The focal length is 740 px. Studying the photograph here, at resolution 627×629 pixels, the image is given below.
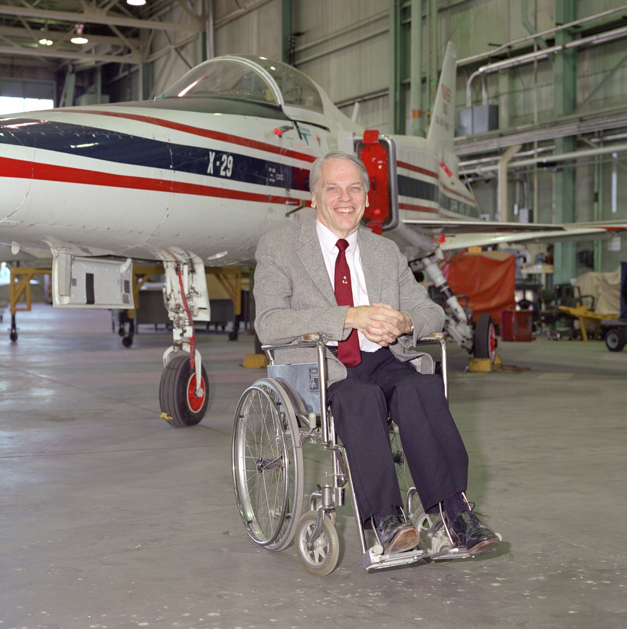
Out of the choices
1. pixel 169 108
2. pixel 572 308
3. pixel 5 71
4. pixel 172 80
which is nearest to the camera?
pixel 169 108

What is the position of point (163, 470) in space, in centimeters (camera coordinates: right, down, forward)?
(-80, 84, 396)

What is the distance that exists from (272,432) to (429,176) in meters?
5.12

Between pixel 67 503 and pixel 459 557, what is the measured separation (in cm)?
185

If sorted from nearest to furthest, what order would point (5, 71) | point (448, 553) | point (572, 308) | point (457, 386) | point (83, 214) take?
point (448, 553), point (83, 214), point (457, 386), point (572, 308), point (5, 71)

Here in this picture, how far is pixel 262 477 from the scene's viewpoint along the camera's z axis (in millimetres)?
2883

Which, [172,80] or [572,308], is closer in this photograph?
[572,308]

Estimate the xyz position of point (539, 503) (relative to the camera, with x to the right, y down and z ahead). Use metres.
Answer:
(1.01, 0.85, 3.30)

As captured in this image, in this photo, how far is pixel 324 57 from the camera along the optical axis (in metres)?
20.8

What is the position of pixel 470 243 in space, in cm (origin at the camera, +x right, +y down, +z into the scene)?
(206, -93, 974)

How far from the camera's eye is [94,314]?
2728 centimetres

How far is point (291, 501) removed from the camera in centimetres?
275

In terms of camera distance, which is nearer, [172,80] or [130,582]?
[130,582]

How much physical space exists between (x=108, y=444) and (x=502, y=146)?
46.7ft

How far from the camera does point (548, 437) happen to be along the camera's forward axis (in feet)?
16.1

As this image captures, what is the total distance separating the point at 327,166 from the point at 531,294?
49.1 feet

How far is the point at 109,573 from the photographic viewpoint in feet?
8.09

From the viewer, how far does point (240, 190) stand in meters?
5.00

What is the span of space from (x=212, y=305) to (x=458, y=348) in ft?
16.2

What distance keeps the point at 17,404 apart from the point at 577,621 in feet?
17.5

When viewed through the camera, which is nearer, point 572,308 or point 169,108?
point 169,108

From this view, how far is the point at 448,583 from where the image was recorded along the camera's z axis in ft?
7.86

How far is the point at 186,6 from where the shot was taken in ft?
80.3
